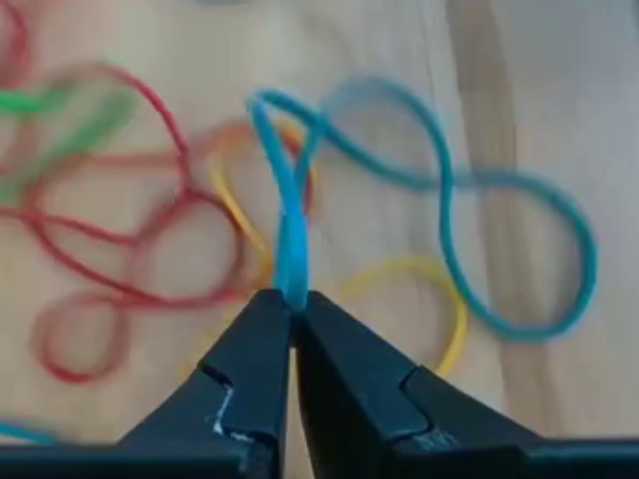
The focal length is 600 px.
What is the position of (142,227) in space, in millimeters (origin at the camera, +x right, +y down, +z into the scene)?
(-45, -3, 150)

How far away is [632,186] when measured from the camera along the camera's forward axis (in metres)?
0.14

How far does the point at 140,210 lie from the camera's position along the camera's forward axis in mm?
151

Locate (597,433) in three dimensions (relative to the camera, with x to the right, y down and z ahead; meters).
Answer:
(0.058, 0.041, 0.137)

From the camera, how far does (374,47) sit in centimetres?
15.4

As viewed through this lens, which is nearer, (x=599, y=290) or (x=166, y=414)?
(x=166, y=414)

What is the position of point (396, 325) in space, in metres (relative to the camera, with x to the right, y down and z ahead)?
(0.017, 0.020, 0.143)

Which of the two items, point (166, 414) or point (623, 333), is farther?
point (623, 333)

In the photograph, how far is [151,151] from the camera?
153mm

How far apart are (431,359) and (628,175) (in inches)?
2.41

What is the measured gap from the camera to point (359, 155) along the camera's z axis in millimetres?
150

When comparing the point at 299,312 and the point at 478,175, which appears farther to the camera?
the point at 478,175

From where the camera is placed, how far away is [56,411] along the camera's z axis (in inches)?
5.66

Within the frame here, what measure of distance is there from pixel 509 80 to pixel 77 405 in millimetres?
132

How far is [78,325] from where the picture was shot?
0.482 feet

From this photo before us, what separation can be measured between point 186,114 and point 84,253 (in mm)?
45

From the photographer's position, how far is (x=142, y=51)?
0.16 m

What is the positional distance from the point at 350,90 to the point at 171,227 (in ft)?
0.19

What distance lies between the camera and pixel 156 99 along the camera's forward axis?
6.13 inches

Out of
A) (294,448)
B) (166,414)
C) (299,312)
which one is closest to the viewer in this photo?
(166,414)

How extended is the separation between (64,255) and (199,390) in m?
0.10

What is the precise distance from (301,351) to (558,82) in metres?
0.10

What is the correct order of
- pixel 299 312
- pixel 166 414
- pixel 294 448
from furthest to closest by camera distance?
pixel 294 448 → pixel 299 312 → pixel 166 414
